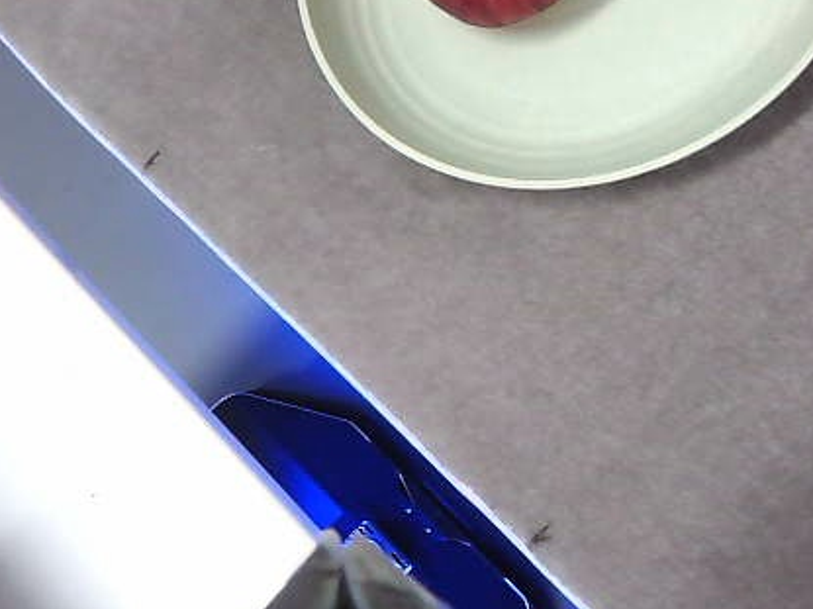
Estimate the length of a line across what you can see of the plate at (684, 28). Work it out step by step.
Physical size ~ 17.3 cm
Opposite edges: (316, 57), (812, 57)
Apparent size = 812 - 316 = 496 px
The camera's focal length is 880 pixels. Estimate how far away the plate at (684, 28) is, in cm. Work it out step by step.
Distance = focal length * physical size / apparent size = 880 * 17.3 / 496 = 30.7 cm
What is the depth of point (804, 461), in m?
0.293
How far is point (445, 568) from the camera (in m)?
0.945
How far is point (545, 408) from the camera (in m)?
0.317
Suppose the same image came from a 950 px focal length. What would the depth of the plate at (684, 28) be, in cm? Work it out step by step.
Distance = focal length * physical size / apparent size = 950 * 17.3 / 496 = 33.1 cm
